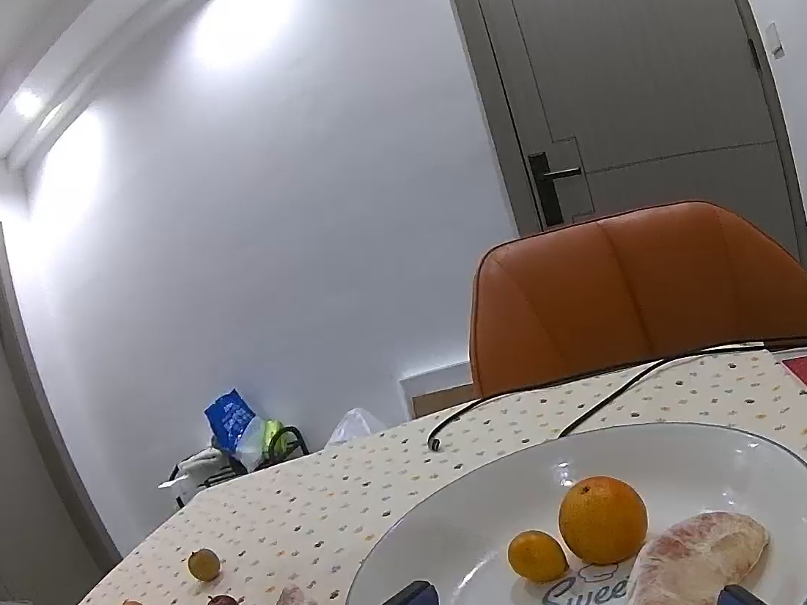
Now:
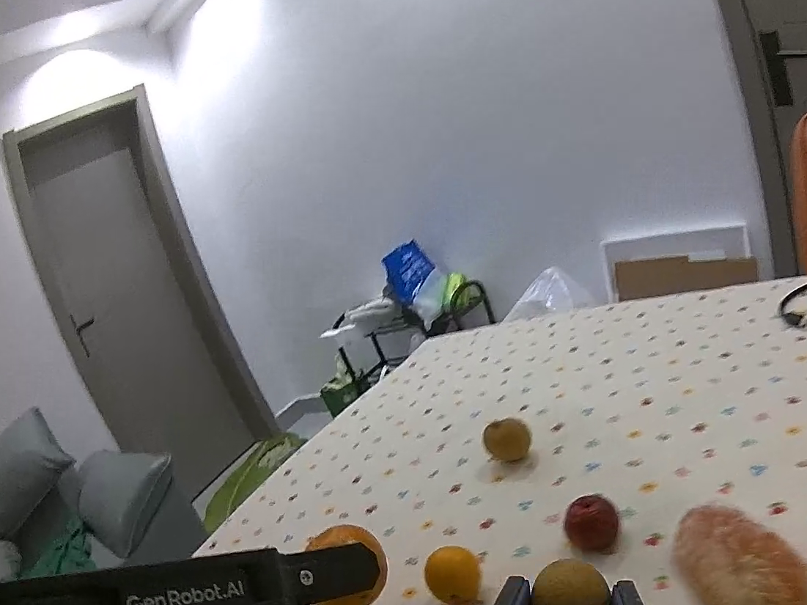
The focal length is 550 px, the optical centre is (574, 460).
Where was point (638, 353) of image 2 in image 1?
[315, 490]
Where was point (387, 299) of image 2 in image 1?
[214, 449]
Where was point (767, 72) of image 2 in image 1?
[538, 195]
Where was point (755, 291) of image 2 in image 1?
[422, 423]
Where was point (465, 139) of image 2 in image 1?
[273, 289]
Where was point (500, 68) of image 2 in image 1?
[301, 217]
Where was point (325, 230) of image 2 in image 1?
[158, 381]
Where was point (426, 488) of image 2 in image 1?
[160, 603]
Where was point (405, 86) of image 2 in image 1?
[221, 237]
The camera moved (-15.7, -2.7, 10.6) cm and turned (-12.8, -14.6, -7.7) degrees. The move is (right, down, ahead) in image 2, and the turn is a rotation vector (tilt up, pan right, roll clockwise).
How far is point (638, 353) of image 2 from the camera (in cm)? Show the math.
Same point in image 1: (315, 490)
Lens distortion: too large to triangulate
Estimated depth: about 40.2 cm
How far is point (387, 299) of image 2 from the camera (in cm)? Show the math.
Same point in image 1: (214, 449)
Lens distortion: too large to triangulate
Estimated depth: about 193.6 cm
